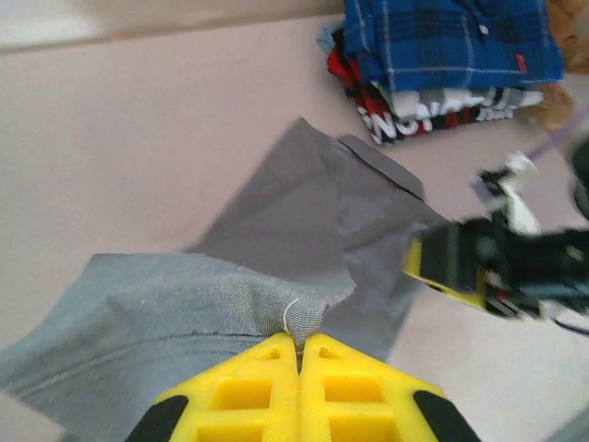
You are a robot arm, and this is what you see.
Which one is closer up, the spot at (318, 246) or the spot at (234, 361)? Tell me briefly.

Going with the spot at (234, 361).

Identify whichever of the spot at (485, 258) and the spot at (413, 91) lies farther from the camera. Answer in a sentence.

The spot at (413, 91) sits farther back.

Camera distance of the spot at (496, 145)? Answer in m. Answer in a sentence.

The spot at (496, 145) sits about 0.608 m away.

